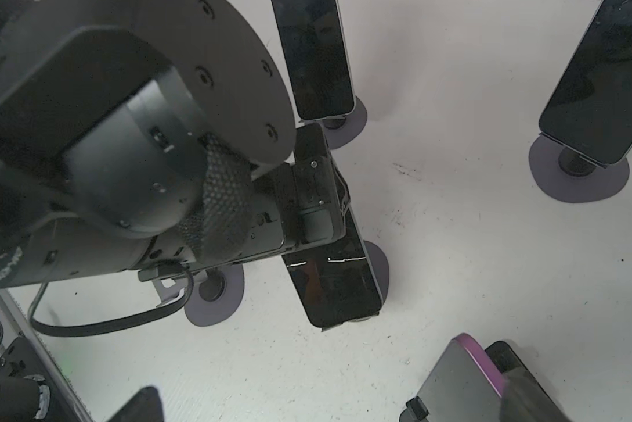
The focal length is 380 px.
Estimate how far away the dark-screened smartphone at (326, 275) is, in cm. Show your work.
Physical size ≈ 6.3 cm
Endpoints: (295, 287), (368, 260)
Size in pixels = √((368 - 295)² + (287 - 260)²) = 78 px
Distance = focal length × physical size / size in pixels = 380 × 6.3 / 78 = 30.7 cm
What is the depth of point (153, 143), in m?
0.100
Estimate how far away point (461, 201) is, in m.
0.410
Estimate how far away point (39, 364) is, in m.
0.499
